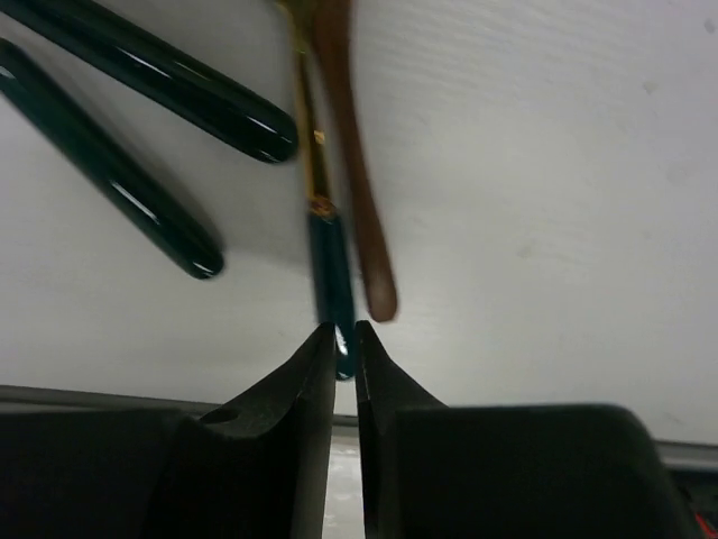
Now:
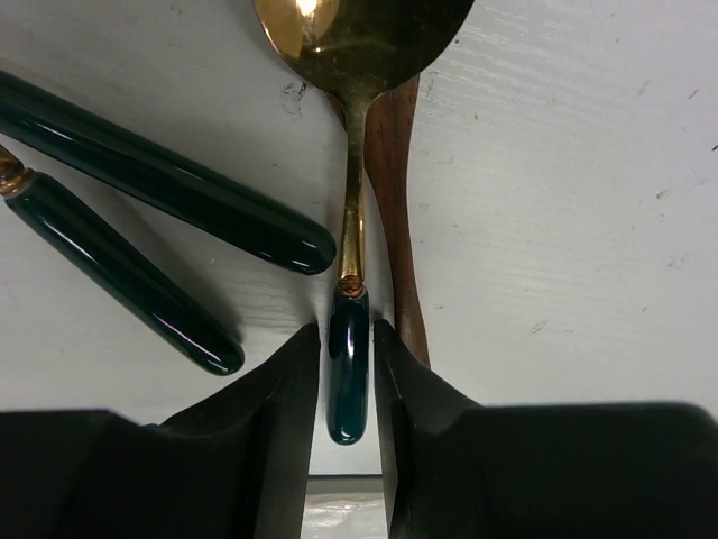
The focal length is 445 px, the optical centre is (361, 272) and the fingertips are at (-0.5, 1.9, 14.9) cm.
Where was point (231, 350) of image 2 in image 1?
[213, 252]
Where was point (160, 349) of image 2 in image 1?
[146, 253]
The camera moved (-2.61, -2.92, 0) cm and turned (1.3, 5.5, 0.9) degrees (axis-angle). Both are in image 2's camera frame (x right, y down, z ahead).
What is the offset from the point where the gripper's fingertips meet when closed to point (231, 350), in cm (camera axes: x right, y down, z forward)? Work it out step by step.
Match in image 1: (213, 252)
Lens distortion: small
Without the rotation = (213, 252) rotated by (-1.3, -5.5, -0.9) degrees = (164, 264)
Parallax in y = 264 - 350 = -86 px
Pixels from centre = 264 - 272 = -8 px
Depth = (focal length * move down - pixels from centre * move ahead) / parallax = (445 * (-2.92) - (-8) * 0) / (-86) = (-1299.4 - 0) / (-86) = -1299.4 / (-86) = 15.1 cm
Right of the camera = (x - centre x) * depth / focal length = (231 - 361) * 15.1 / 445 = -4.4 cm
Down from the camera = (y - centre y) * depth / focal length = (350 - 272) * 15.1 / 445 = 2.6 cm
Offset = (right, down, depth) - fingertips = (-4.4, 2.6, 15.1) - (-0.5, 1.9, 14.9) = (-3.9, 0.7, 0.2) cm
Would closing now pinch that exact spot? maybe
